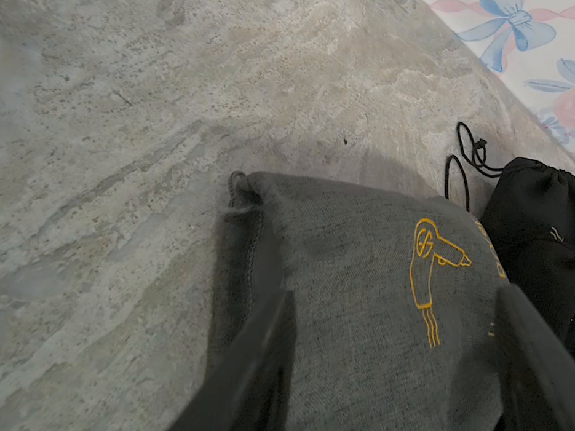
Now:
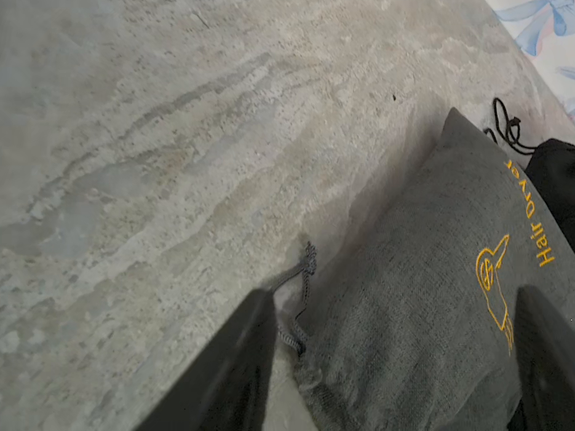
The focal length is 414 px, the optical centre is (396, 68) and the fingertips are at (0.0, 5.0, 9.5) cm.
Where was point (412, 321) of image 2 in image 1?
[353, 382]
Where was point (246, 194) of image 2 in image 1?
[180, 271]
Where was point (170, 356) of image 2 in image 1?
out of view
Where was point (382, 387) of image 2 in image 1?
out of view
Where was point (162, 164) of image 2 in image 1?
[81, 256]
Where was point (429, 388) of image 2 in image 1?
out of view
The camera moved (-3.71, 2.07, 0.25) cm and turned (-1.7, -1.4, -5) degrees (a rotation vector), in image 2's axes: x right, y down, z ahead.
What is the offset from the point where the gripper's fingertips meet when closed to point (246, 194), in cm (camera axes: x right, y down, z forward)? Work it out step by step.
In image 1: (180, 271)
Lens distortion: small
Corrected for the turn = (180, 271) rotated by (1.7, 1.4, 5) degrees = (180, 235)
Parallax in x = 180 - 246 = -66 px
Pixels from centre = 180 - 396 = -216 px
Depth = (focal length × move right - pixels from centre × move ahead) / parallax = (414 × (-3.71) - (-216) × 0.25) / (-66) = (-1535.94 - (-54)) / (-66) = -1481.94 / (-66) = 22.5 cm
Right of the camera ≈ -8.2 cm
Down from the camera ≈ 6.4 cm
Offset = (right, down, depth) - fingertips = (-8.2, 6.4, 22.5) - (0.0, 5.0, 9.5) = (-8.2, 1.4, 13.0) cm
Is that point where the fingertips would close? no
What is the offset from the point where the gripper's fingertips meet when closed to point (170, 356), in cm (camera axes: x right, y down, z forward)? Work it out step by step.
In image 1: out of view, so can't triangulate
Depth ≈ 17.7 cm
Right of the camera ≈ -9.7 cm
Down from the camera ≈ 11.6 cm
Offset = (right, down, depth) - fingertips = (-9.7, 11.6, 17.7) - (0.0, 5.0, 9.5) = (-9.7, 6.6, 8.2) cm
Is that point where the fingertips would close? no
